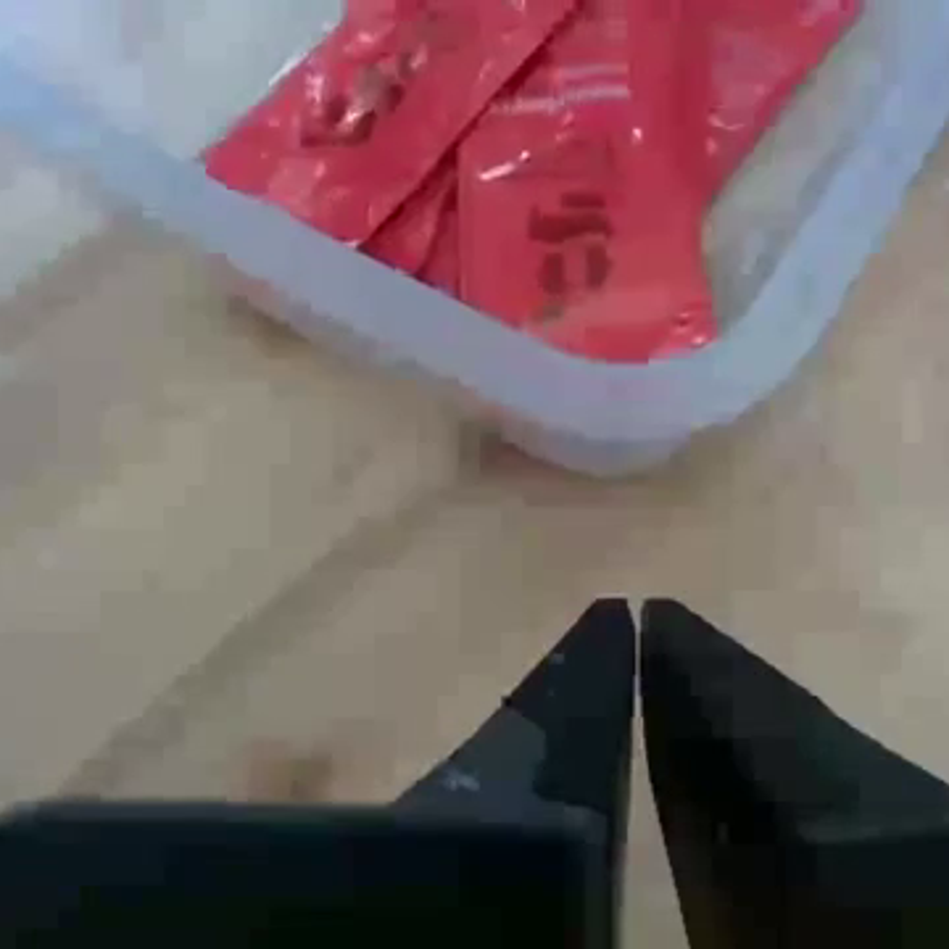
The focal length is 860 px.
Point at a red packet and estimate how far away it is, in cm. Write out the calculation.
Location: (583, 196)
Edge pixels: (457, 185), (702, 177)
Size in pixels = √((702 − 457)² + (185 − 177)²) = 245 px
Physical size ≈ 5.5 cm
Distance = focal length × physical size ÷ size in pixels = 860 × 5.5 ÷ 245 = 19.3 cm
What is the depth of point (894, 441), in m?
0.176
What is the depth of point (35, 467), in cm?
18.4
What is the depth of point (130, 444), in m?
0.185
